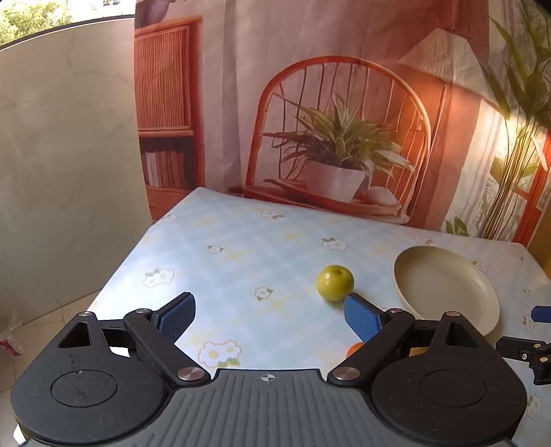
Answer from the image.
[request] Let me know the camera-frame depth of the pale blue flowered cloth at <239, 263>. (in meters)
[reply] That's 0.380 meters.
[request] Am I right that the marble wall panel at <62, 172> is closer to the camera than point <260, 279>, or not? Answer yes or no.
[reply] No
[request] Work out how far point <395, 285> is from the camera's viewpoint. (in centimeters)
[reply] Its depth is about 32.5 centimeters.
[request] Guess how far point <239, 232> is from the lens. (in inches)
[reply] Approximately 17.5 inches.
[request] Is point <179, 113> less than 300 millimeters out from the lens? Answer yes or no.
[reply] No
